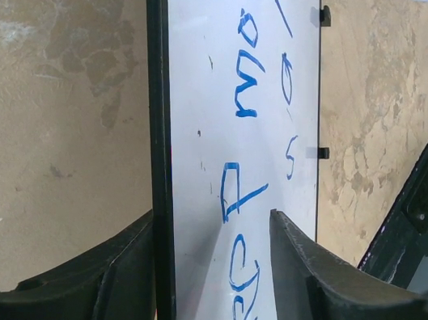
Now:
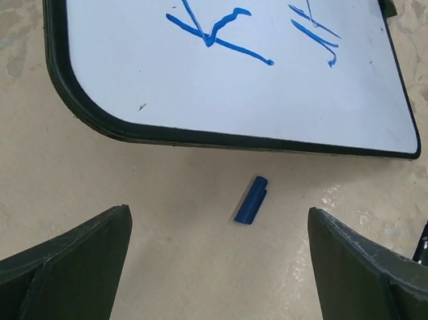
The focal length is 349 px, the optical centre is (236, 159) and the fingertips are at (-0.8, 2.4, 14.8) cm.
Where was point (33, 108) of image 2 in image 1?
[123, 163]
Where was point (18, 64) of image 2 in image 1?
[112, 114]
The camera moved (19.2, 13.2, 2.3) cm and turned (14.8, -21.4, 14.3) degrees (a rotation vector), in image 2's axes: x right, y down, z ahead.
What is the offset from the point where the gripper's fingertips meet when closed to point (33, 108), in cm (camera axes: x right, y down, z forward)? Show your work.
Match in image 1: (123, 163)
Lens distortion: small
Corrected for the turn = (123, 163) rotated by (-14.8, 21.4, -14.3) degrees = (270, 265)
Disparity in x = 270 - 33 = 237 px
Pixels from centre = 270 - 236 = 34 px
Depth = (focal length · move right - pixels from centre · move ahead) / disparity = (349 · 19.2 - 34 · 2.3) / 237 = (6700.8 - 78.2) / 237 = 6622.6 / 237 = 27.9 cm
Right of the camera ≈ -16.4 cm
Down from the camera ≈ -4.1 cm
From the fingertips = (right, down, depth) - fingertips = (-16.4, -4.1, 27.9) - (-0.8, 2.4, 14.8) = (-15.6, -6.5, 13.1) cm
Between the fingers? no
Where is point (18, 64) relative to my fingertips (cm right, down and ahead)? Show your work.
Match in image 1: (112, 114)
Lens distortion: small
Corrected for the turn = (112, 114) rotated by (-14.8, 21.4, -14.3) degrees = (250, 219)
Disparity in x = 250 - 18 = 232 px
Pixels from centre = 250 - 236 = 14 px
Depth = (focal length · move right - pixels from centre · move ahead) / disparity = (349 · 19.2 - 14 · 2.3) / 232 = (6700.8 - 32.2) / 232 = 6668.6 / 232 = 28.7 cm
Right of the camera ≈ -18.1 cm
Down from the camera ≈ -8.0 cm
From the fingertips = (right, down, depth) - fingertips = (-18.1, -8.0, 28.7) - (-0.8, 2.4, 14.8) = (-17.3, -10.4, 13.9) cm
Between the fingers? no
